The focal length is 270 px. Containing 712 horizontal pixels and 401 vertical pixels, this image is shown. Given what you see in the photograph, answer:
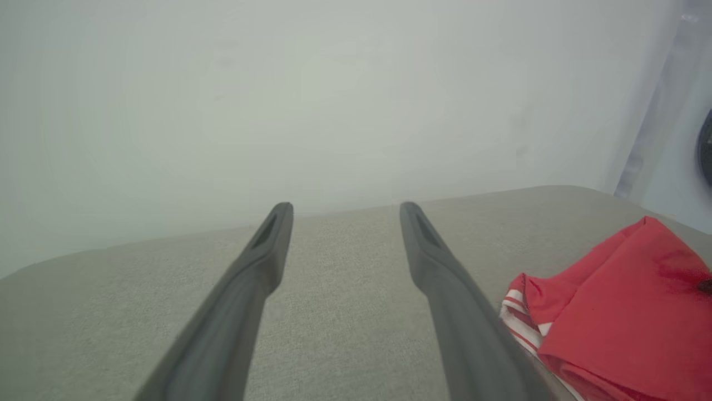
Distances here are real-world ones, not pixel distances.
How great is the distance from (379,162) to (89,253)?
56.7 cm

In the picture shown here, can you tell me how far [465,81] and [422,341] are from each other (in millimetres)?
608

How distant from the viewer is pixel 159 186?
563mm

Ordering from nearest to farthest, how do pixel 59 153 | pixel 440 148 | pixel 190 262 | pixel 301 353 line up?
1. pixel 301 353
2. pixel 190 262
3. pixel 59 153
4. pixel 440 148

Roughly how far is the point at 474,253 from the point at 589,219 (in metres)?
0.247

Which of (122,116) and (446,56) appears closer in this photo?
(122,116)

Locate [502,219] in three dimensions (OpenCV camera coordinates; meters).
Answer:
(0.239, 0.045, 0.439)

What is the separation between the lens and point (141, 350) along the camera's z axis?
0.768 feet

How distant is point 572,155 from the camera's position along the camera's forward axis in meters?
0.854

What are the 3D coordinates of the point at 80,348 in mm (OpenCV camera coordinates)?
(-253, 146, 235)

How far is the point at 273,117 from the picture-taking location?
567 mm

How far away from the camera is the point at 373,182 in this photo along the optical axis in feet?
2.279

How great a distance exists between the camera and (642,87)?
0.819 m

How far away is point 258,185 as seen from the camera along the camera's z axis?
617 mm

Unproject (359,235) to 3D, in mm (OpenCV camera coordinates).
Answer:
(7, 65, 404)

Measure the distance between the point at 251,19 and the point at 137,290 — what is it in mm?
471

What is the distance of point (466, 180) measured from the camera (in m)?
0.774

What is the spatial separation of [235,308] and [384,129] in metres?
0.613

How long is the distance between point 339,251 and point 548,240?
0.295 meters

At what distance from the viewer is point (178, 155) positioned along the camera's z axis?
1.799 feet

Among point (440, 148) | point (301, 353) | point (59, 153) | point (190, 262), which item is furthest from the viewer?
point (440, 148)

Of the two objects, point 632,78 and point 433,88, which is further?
point 632,78

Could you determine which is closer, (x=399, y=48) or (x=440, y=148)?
(x=399, y=48)
